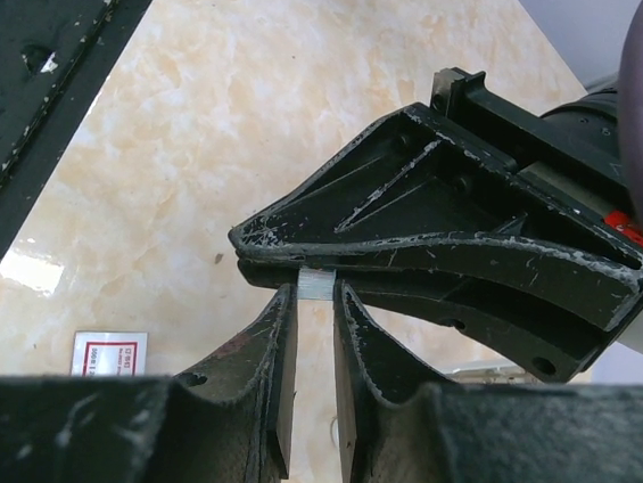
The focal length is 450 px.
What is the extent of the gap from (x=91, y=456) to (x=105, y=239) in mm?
263

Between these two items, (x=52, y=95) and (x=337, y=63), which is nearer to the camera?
(x=52, y=95)

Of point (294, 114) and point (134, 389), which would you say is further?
point (294, 114)

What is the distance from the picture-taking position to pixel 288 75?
37.4cm

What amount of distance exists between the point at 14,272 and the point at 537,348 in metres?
0.253

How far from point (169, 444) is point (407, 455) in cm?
2.5

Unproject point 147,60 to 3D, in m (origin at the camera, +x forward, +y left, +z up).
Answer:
(0.300, 0.118, 0.122)

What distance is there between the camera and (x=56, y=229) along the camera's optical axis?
0.252 meters

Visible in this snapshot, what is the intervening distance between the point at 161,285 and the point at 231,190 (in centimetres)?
8.5

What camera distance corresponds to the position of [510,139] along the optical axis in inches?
5.92

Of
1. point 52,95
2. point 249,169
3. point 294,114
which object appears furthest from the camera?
point 294,114

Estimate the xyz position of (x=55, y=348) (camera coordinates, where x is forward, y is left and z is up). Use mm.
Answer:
(244, 145, -58)

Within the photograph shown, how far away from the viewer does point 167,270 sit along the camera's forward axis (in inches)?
11.33

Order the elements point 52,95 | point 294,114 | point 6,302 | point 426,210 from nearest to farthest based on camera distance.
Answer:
point 426,210
point 6,302
point 52,95
point 294,114

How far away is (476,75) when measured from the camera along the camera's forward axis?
158 millimetres

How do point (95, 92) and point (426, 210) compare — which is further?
point (95, 92)

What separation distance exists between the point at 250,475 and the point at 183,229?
25.4 centimetres

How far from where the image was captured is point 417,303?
0.519 ft

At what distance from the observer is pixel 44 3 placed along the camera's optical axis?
0.263 meters

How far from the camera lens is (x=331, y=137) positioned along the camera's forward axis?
393 mm

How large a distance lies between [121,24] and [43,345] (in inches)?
8.17

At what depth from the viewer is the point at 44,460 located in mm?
31

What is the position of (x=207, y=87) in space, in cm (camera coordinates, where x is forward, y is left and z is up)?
(32.5, 8.3, 11.3)
